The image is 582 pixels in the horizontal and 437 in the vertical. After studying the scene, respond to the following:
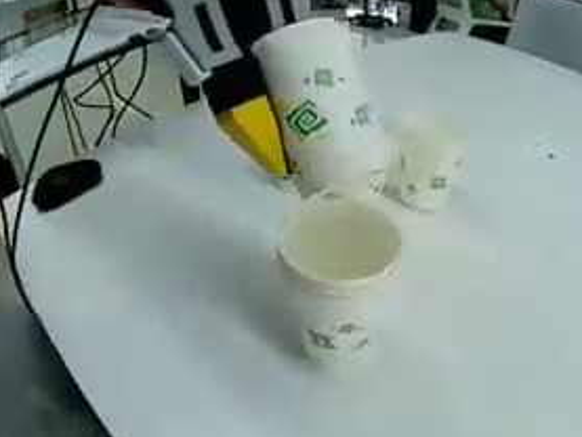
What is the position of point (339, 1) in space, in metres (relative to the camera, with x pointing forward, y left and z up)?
(4.833, -0.510, 2.627)

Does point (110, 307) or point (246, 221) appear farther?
point (246, 221)

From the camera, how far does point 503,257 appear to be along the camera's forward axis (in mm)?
378

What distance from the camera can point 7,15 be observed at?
438.5 centimetres

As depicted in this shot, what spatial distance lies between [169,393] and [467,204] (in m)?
0.346

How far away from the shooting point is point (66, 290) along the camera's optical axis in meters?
0.376

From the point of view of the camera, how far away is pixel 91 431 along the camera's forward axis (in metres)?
0.268

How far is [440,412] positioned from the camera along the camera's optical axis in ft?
0.851

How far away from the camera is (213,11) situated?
19.5 centimetres

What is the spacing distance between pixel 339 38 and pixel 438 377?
0.228 meters

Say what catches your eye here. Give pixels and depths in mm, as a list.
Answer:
- lone upright cup (339, 280): 245 mm

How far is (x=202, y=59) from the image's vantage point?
197 millimetres

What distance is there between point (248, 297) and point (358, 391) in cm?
12.3

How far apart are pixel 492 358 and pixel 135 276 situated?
0.311 metres

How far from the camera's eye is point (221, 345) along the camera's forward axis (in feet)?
1.043

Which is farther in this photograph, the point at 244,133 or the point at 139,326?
the point at 139,326

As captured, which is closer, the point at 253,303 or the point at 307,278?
the point at 307,278

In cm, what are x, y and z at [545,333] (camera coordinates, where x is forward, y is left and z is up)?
(30.3, -20.2, -8.8)
